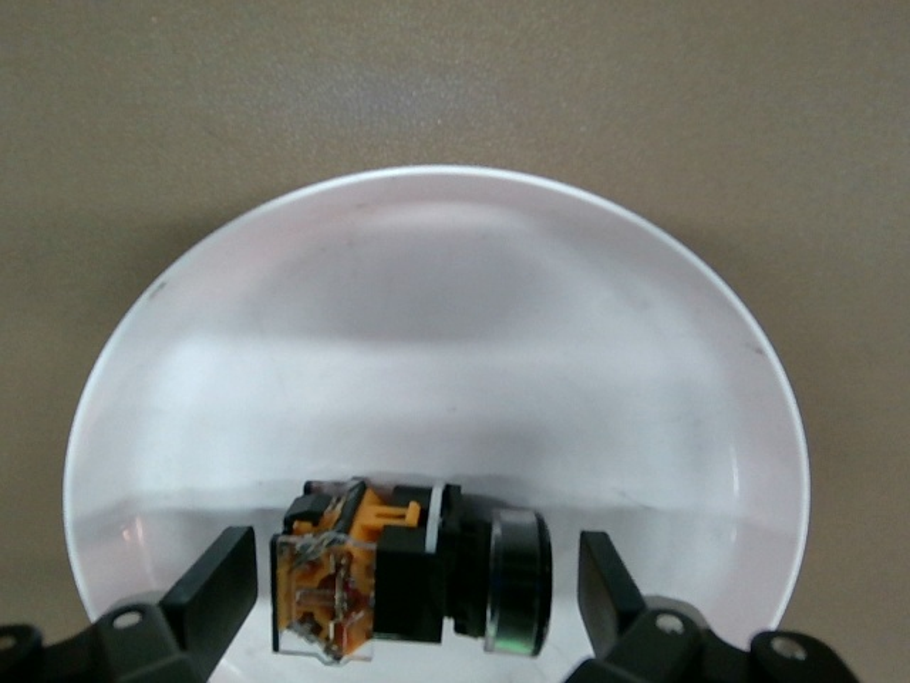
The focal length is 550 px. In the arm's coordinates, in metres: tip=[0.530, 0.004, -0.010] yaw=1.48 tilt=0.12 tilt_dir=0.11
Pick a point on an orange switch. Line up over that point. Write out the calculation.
Orange switch: at (405, 584)
Going straight down, the gripper lands at: (422, 544)
Gap right in the picture: about -0.003 m
Gap up in the picture: about 0.012 m (measured parallel to the ground, though from here the point appears below the landing spot)
Picture right, in the arm's axes = (cos(yaw), sin(yaw)) = (cos(1.48), sin(1.48)) = (0.091, 0.996)
Picture up, in the arm's axes = (-sin(yaw), cos(yaw)) = (-0.996, 0.091)
Move = gap right * picture right + gap up * picture up = -0.003 * (0.091, 0.996) + 0.012 * (-0.996, 0.091) = (-0.012, -0.002) m
New position = tip + move = (0.530, 0.004) + (-0.012, -0.002) = (0.518, 0.002) m
Distance to move = sqrt((-0.012)^2 + (-0.002)^2) = 0.012 m
Lined up before the move (within 0.02 m)? 0.012 < 0.02, so yes
